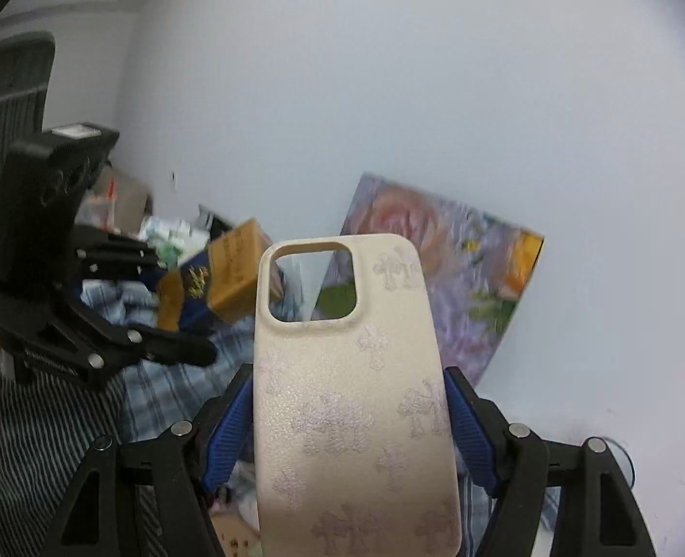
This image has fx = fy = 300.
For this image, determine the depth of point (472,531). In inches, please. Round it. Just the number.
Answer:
9
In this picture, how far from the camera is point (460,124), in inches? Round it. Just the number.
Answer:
14
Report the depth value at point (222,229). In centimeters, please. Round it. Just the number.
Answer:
66
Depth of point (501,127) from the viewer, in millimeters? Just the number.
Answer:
311
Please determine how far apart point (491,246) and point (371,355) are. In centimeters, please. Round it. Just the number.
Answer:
30
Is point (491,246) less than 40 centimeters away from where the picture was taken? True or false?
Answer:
true
